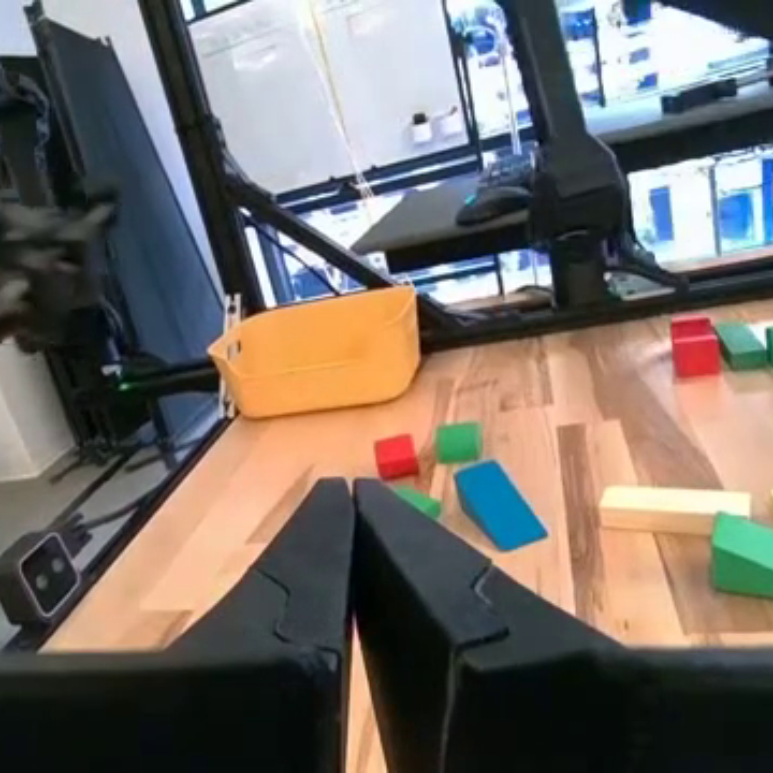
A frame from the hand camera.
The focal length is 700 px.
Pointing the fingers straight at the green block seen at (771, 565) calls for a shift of 8.1 inches to the right and 5.1 inches down.
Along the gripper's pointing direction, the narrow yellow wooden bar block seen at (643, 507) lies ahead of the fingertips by 9.5 inches.
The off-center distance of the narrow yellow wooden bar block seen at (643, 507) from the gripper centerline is 7.2 inches to the right.
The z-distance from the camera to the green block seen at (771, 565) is 12.3 inches.
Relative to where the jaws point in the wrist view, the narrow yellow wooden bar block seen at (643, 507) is 5.5 inches down.
